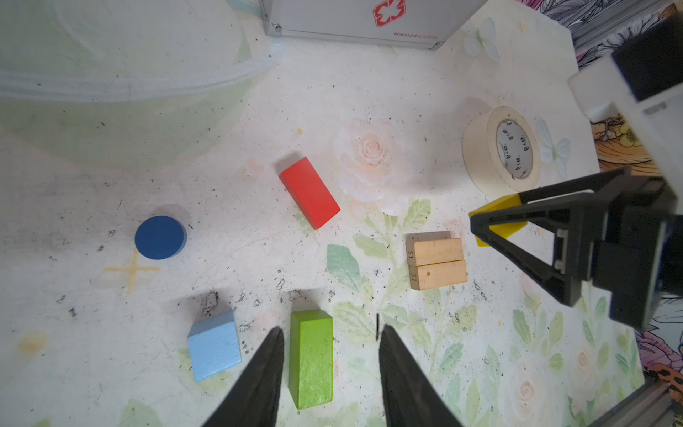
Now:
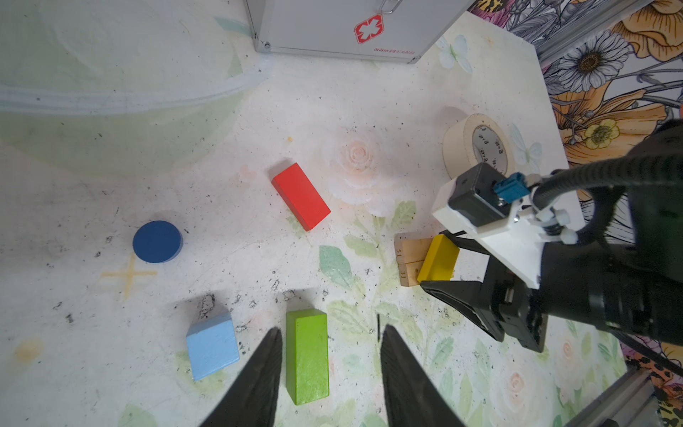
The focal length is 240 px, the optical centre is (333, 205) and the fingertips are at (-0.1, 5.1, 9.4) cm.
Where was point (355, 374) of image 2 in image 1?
[359, 377]
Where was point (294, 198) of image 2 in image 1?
[302, 194]
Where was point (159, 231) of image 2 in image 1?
[162, 226]
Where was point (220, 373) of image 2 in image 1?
[222, 372]
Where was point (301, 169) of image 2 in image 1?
[310, 164]
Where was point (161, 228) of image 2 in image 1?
[164, 224]
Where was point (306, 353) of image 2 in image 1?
[310, 357]
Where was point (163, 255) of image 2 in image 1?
[166, 251]
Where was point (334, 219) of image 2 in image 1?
[344, 217]
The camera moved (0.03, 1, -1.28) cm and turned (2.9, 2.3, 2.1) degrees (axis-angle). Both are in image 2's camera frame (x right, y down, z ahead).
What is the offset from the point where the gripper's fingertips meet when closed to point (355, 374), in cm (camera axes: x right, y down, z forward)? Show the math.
Same point in image 1: (359, 377)
Lens distortion: small
Corrected for the turn = (359, 377) rotated by (-2.9, -2.3, -2.1) degrees = (357, 394)
Shift in y = 394 - 374 = 20 px
Pixels from centre = 394 - 205 = 189 px
Depth = (focal length * move down - pixels from centre * move ahead) / shift = (240 * 1 - 189 * (-1.28)) / 20 = (240 - (-241.92)) / 20 = 481.92 / 20 = 24.1 cm
Right of the camera ≈ 2.3 cm
Down from the camera ≈ 15.9 cm
From the fingertips = (right, down, depth) - fingertips = (2.3, 15.9, 24.1) - (-0.1, 5.1, 9.4) = (2.4, 10.8, 14.7) cm
Is that point where the fingertips would close? no
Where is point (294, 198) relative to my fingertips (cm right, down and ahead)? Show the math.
Same point in image 1: (302, 194)
Lens distortion: small
Corrected for the turn = (302, 194) rotated by (-2.9, -2.3, -2.1) degrees = (292, 207)
Shift in y = 207 - 198 = 9 px, too small to triangulate
Depth by eye ≈ 23.6 cm
Right of the camera = (x - centre x) * depth / focal length = (294 - 333) * 23.6 / 240 = -3.8 cm
Down from the camera = (y - centre y) * depth / focal length = (198 - 205) * 23.6 / 240 = -0.7 cm
From the fingertips = (right, down, depth) - fingertips = (-3.8, -0.7, 23.6) - (-0.1, 5.1, 9.4) = (-3.7, -5.8, 14.2) cm
Is that point where the fingertips would close? no
